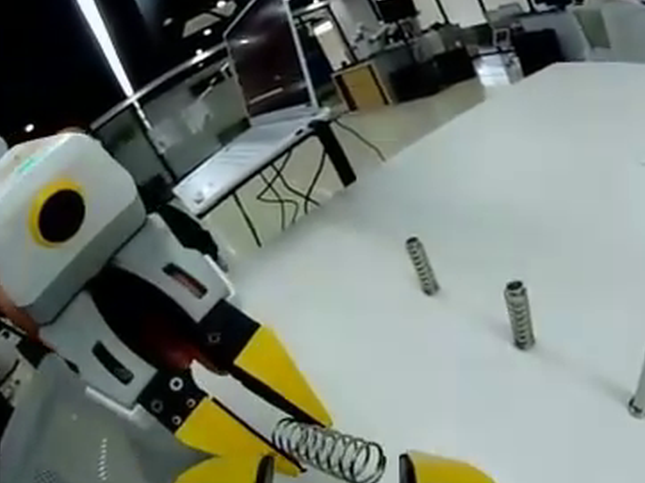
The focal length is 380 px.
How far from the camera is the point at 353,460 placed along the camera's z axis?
107mm

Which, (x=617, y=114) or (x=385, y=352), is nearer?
(x=385, y=352)

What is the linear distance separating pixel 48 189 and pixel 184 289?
0.244 feet

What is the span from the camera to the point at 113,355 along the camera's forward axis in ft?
0.45

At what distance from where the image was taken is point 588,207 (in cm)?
33.1

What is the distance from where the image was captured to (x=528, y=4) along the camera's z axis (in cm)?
406.7

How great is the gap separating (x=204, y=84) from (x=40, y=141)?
20.007 feet

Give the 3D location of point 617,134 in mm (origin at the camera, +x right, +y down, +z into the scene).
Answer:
(436, -179, 424)

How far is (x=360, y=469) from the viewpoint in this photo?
0.10 meters

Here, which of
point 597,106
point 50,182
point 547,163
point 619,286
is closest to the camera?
point 50,182

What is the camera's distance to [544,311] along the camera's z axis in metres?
0.26

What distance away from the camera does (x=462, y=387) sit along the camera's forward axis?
24.2 cm

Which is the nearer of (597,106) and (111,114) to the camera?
(597,106)

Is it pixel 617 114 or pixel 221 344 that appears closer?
pixel 221 344

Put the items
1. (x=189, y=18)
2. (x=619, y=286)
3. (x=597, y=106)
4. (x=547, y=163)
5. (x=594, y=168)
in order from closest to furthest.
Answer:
(x=619, y=286) < (x=594, y=168) < (x=547, y=163) < (x=597, y=106) < (x=189, y=18)

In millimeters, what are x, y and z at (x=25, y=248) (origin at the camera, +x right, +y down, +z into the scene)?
(-115, -2, 114)

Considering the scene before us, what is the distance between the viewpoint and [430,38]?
15.125 ft

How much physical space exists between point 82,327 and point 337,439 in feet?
0.40

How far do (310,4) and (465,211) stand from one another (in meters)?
6.25

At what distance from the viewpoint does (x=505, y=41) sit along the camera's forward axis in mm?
4221

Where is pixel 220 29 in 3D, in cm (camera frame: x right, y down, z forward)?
(-164.3, -350.1, 530.8)

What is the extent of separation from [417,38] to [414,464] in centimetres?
556.8

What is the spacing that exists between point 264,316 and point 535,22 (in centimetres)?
493.0
